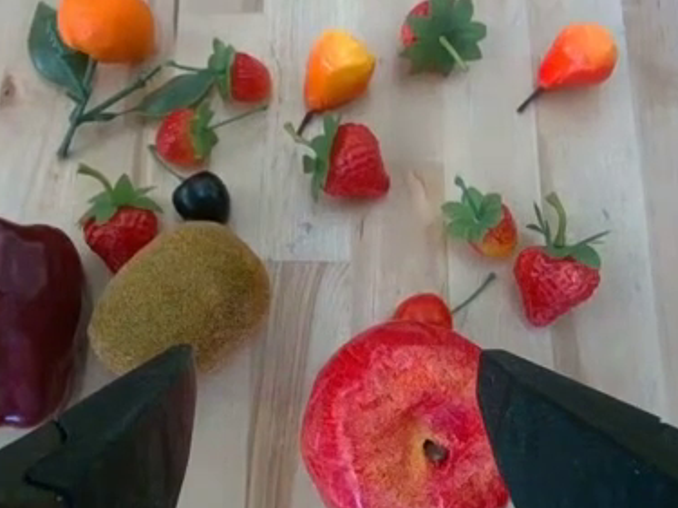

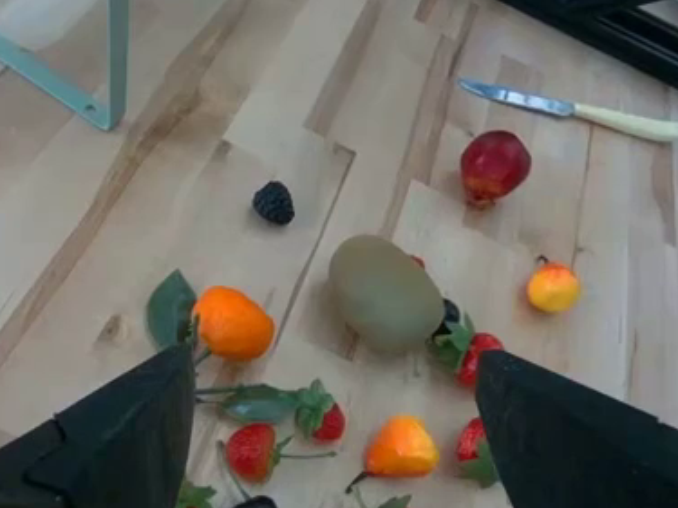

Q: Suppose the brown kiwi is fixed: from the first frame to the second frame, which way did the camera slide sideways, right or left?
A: Left.
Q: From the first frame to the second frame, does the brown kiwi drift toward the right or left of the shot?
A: Right.
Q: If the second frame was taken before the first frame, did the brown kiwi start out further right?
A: Yes.
